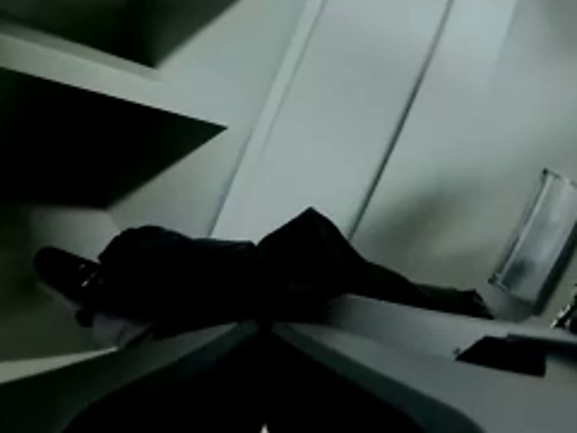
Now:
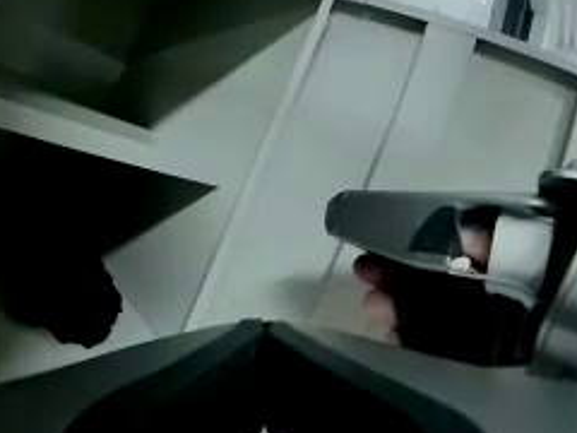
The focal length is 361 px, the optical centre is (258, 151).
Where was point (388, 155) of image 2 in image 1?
[429, 84]
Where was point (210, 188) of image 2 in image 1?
[220, 129]
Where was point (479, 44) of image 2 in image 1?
out of view
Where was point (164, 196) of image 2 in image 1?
[170, 139]
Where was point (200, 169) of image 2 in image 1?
[209, 108]
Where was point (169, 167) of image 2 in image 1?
[174, 104]
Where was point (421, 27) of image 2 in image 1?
out of view
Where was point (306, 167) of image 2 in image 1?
[329, 98]
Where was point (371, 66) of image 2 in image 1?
out of view
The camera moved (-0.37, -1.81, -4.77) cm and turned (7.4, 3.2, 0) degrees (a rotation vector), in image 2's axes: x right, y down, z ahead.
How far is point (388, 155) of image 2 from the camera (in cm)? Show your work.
Same point in image 1: (429, 84)
Lens distortion: too large to triangulate
Estimated depth ≈ 28.8 cm
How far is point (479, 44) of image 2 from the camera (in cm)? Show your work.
Same point in image 1: out of view, so can't triangulate
Estimated depth ≈ 27.4 cm
